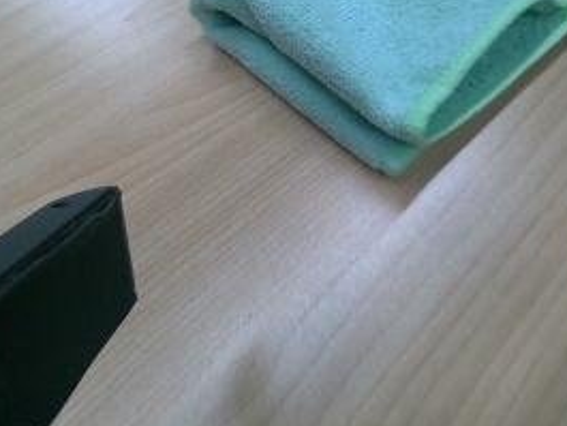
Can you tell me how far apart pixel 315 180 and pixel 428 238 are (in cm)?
4.6

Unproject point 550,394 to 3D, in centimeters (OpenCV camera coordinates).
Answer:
(7.9, 5.4, 13.0)

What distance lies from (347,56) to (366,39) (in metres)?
0.01

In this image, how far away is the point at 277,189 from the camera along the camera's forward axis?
17.3 centimetres

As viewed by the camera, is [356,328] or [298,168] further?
[298,168]

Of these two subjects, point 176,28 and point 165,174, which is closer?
point 165,174

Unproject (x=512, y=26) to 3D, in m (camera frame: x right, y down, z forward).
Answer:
(0.093, -0.076, 0.179)

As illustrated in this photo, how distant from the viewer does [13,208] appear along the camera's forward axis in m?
0.18

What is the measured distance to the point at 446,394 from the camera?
0.13 meters

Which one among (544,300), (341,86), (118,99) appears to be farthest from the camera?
(118,99)

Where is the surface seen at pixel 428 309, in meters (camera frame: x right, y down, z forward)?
(0.047, 0.031, 0.146)

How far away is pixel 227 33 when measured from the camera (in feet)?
0.65

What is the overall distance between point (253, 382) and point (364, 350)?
0.117ft

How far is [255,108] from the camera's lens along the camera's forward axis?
192mm

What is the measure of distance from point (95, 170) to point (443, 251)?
0.13m

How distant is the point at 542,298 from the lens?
0.14 meters

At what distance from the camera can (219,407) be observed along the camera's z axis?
0.14 m

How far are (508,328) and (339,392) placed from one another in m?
0.06

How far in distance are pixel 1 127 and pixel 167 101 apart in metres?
0.07

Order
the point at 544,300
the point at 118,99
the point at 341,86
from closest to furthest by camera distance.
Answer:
the point at 544,300
the point at 341,86
the point at 118,99

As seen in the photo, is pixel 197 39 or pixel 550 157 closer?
pixel 550 157

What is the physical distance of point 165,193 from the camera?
17.8 cm

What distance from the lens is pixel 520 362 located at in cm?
13.5
